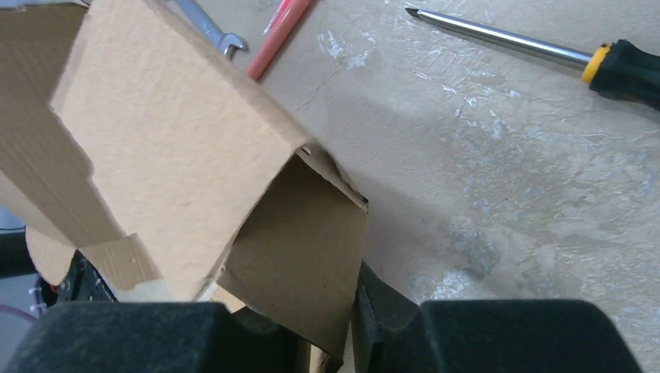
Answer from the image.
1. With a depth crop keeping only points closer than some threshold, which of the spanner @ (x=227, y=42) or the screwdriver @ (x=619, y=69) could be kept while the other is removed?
The screwdriver.
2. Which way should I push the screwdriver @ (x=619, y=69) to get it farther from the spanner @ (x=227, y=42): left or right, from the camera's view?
Right.
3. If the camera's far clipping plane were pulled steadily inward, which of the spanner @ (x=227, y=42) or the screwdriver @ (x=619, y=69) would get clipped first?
The spanner.
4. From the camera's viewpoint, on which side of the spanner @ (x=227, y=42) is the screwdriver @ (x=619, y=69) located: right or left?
Right.
